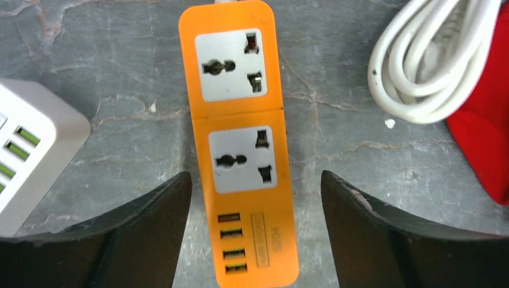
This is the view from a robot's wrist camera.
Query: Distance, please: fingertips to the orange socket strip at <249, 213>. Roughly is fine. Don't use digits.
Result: two centimetres
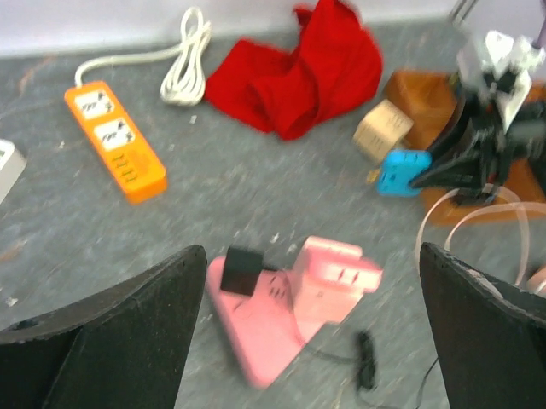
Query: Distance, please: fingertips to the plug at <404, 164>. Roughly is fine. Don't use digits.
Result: twenty-eight centimetres
